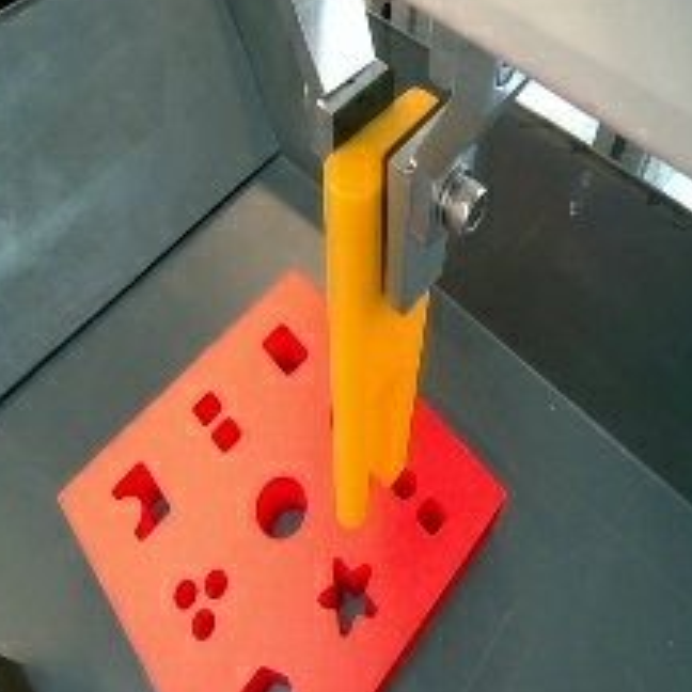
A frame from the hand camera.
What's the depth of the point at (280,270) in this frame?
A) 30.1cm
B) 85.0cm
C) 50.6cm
C)
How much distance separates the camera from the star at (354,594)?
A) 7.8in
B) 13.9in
B)
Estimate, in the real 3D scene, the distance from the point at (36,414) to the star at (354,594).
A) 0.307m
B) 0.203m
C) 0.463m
A)
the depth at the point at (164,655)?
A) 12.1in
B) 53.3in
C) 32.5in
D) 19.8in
A)
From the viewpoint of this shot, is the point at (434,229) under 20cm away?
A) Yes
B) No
A)
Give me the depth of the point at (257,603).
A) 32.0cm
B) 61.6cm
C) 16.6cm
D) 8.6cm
A)
